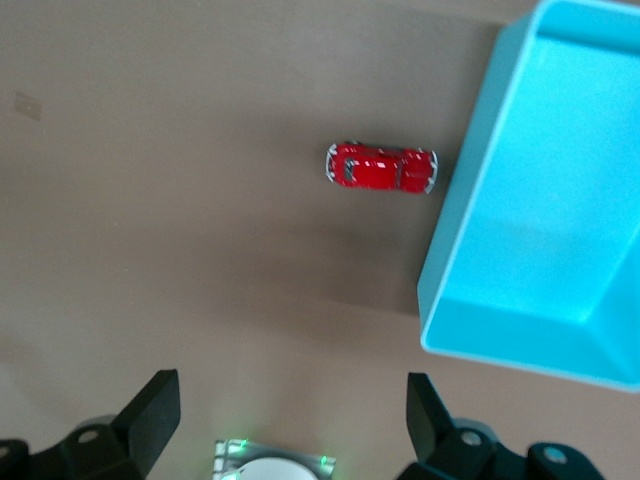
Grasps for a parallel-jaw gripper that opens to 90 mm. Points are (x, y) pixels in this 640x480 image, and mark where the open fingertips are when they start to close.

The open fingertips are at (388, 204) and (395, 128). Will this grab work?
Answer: Yes

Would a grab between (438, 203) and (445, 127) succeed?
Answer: No

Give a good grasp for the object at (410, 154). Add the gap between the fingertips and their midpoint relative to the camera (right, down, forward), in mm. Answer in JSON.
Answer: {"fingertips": [[378, 192], [385, 138]], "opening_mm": 60, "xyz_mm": [64, -81, 417]}

